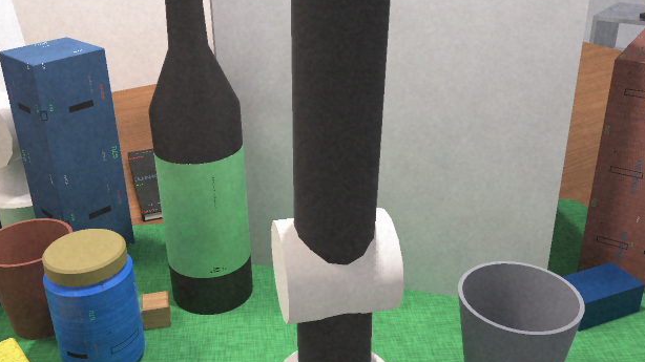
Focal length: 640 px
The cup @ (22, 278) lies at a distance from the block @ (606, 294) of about 48.1 cm.
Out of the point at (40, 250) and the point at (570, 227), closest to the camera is the point at (40, 250).
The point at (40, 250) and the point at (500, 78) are 42.6 cm apart.
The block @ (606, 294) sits 55.4 cm from the camera.
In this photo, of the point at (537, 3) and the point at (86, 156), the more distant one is the point at (86, 156).
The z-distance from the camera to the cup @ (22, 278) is 50.7 cm.
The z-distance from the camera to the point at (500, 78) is 49.9 cm.
